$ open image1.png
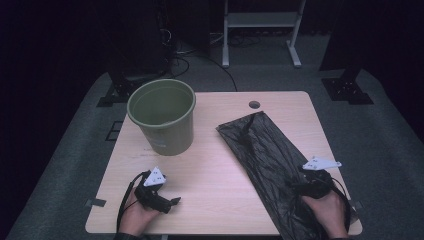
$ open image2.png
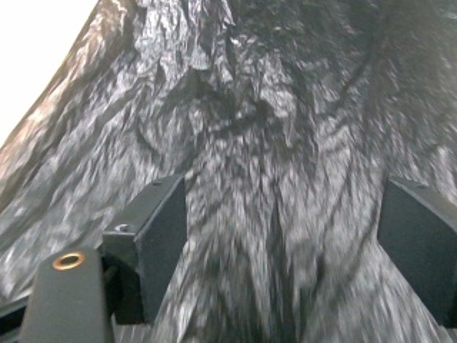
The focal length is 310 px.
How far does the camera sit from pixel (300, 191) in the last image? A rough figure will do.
15 cm
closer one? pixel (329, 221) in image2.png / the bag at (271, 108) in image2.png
Pixel (329, 221) in image2.png
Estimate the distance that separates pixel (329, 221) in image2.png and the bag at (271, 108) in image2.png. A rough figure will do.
7 cm
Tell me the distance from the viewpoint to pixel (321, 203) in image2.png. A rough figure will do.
14 cm
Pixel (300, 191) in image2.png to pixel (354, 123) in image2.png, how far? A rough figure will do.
5 cm
